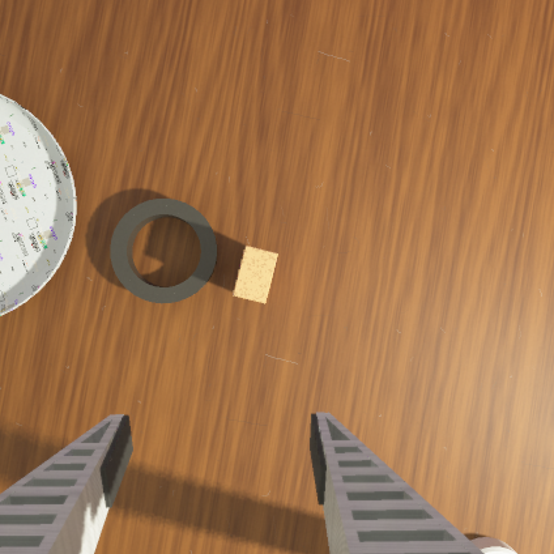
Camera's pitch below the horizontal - 84 degrees
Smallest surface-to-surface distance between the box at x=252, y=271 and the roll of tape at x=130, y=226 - 2.5 cm
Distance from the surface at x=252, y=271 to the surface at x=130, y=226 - 14.2 cm
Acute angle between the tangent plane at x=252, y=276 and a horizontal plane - 0 degrees
